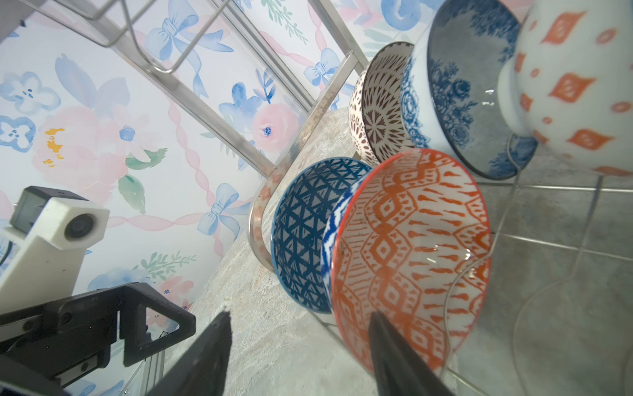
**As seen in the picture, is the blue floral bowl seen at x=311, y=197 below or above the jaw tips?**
Above

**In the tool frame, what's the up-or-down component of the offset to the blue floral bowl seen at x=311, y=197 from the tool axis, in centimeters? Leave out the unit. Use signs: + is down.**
-1.3

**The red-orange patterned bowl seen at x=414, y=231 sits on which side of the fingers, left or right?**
right

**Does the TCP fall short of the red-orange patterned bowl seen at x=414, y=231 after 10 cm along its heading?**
No

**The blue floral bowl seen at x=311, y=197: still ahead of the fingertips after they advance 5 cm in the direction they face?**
Yes

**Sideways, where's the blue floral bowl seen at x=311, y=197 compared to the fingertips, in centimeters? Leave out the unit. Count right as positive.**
0.5

